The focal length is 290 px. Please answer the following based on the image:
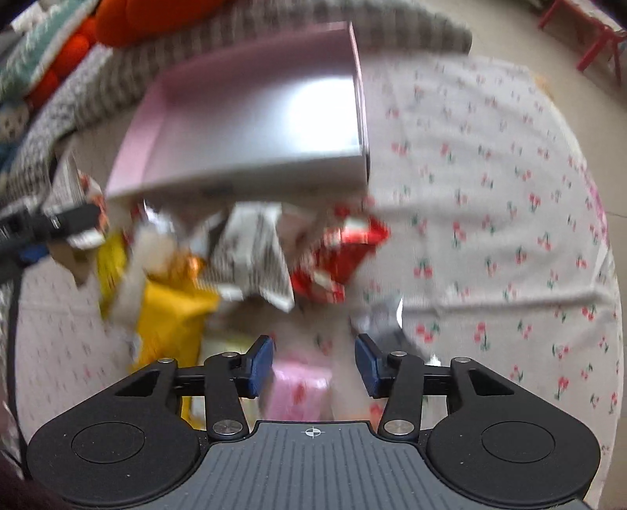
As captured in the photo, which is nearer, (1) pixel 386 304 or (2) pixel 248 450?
(2) pixel 248 450

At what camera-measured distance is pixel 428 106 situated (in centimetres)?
23.9

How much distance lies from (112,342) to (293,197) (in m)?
0.232

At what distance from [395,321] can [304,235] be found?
91mm

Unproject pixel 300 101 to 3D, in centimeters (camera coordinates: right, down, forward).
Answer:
(-1.4, -17.6, 26.6)

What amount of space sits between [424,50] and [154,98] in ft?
1.116

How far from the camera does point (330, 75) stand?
10.58 inches

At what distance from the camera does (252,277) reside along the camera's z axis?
0.613 feet

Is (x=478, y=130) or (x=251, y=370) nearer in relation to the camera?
(x=251, y=370)

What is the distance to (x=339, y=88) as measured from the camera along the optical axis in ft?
0.857

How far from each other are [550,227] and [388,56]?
0.835 feet

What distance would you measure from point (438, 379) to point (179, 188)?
0.233 meters

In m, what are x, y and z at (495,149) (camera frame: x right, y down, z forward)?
(0.167, -0.112, 0.215)

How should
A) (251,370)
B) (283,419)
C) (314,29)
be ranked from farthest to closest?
(314,29) → (283,419) → (251,370)

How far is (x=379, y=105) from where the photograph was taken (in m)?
0.249

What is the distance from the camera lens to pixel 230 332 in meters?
0.212

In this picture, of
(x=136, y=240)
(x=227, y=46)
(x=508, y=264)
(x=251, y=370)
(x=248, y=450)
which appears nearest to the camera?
(x=248, y=450)

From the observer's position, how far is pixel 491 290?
187mm

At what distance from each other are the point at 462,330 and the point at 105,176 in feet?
1.471

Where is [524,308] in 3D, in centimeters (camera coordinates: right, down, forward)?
(15.9, 2.8, 17.8)

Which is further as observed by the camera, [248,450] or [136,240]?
[136,240]

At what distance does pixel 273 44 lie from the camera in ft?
0.859

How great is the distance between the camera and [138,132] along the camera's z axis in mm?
267
